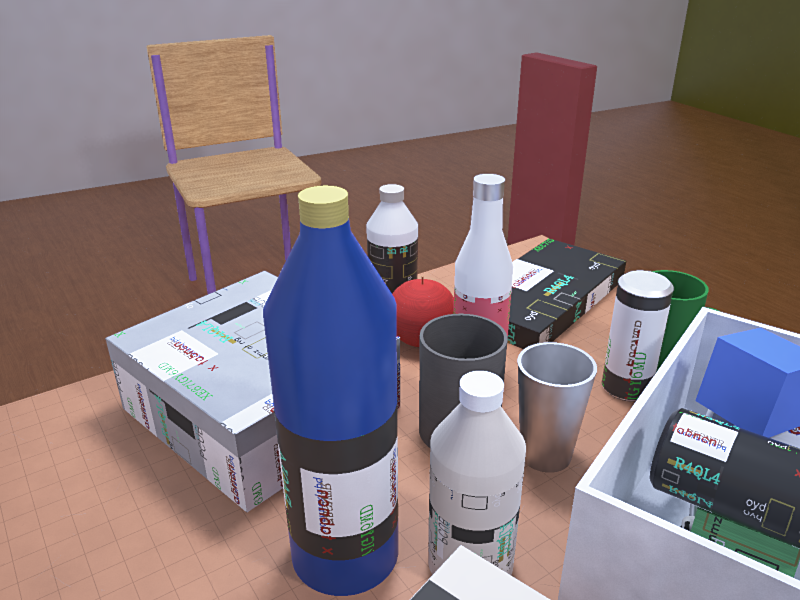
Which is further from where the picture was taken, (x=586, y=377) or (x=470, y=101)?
(x=470, y=101)

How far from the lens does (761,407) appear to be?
1.846 ft

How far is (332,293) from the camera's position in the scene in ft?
1.398

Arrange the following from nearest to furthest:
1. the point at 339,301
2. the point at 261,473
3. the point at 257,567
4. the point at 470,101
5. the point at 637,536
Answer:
the point at 339,301, the point at 637,536, the point at 257,567, the point at 261,473, the point at 470,101

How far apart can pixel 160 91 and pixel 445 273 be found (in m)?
1.690

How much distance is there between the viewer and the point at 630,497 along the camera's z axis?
625mm

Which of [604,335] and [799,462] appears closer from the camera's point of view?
[799,462]

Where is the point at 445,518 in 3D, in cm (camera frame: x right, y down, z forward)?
(3.3, 15.9, 51.1)

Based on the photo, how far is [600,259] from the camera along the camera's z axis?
38.44 inches

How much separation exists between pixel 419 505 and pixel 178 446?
23.8cm

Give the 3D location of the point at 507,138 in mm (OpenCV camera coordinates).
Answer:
(651, -978, 4251)

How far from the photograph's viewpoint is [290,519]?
1.733ft

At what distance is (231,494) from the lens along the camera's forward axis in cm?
62.3

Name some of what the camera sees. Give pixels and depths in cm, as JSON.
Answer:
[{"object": "cube", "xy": [754, 382], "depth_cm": 56.5}]

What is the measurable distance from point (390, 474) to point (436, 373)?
0.482ft

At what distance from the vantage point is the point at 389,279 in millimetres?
892

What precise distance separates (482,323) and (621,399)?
18.7 cm

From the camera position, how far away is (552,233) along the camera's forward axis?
2.692 meters
